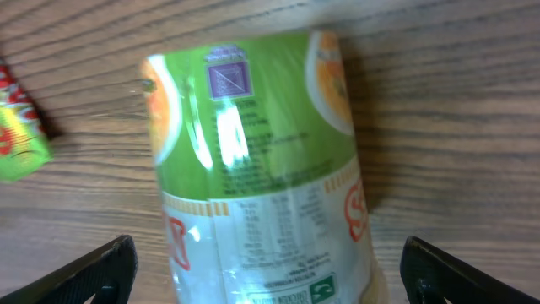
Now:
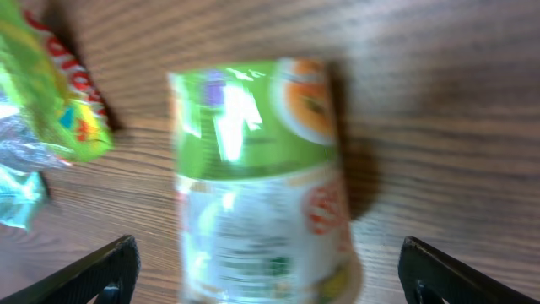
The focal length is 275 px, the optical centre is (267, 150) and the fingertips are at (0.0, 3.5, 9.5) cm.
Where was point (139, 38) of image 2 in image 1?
[77, 19]
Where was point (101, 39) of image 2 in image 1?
[23, 21]
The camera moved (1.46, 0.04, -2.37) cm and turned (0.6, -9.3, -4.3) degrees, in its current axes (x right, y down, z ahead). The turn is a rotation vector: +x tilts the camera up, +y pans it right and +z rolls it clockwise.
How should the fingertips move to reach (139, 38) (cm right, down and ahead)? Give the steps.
In image 1: (77, 19)
Lens distortion: small
Corrected for the turn = (77, 19) rotated by (-0.6, 9.3, 4.3) degrees = (146, 23)
Parallax in y = 23 - 38 = -15 px
Pixels from centre = 23 - 150 = -127 px
Depth = (focal length × move down - pixels from centre × move ahead) / parallax = (275 × 0.04 - (-127) × (-2.37)) / (-15) = (11 - 300.99) / (-15) = -289.99 / (-15) = 19.3 cm
Right of the camera ≈ -9.1 cm
Down from the camera ≈ -8.0 cm
From the fingertips = (right, down, depth) - fingertips = (-9.1, -8.0, 19.3) - (0.0, 3.5, 9.5) = (-9.1, -11.5, 9.8) cm
Between the fingers? no
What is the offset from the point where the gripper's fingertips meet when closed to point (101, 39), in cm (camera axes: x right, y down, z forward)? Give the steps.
In image 1: (23, 21)
Lens distortion: small
Corrected for the turn = (23, 21) rotated by (-0.6, 9.3, 4.3) degrees = (103, 25)
Parallax in y = 25 - 39 = -14 px
Pixels from centre = 25 - 150 = -125 px
Depth = (focal length × move down - pixels from centre × move ahead) / parallax = (275 × 0.04 - (-125) × (-2.37)) / (-14) = (11 - 296.25) / (-14) = -285.25 / (-14) = 20.4 cm
Right of the camera ≈ -12.5 cm
Down from the camera ≈ -8.4 cm
From the fingertips = (right, down, depth) - fingertips = (-12.5, -8.4, 20.4) - (0.0, 3.5, 9.5) = (-12.5, -11.9, 10.9) cm
Between the fingers? no
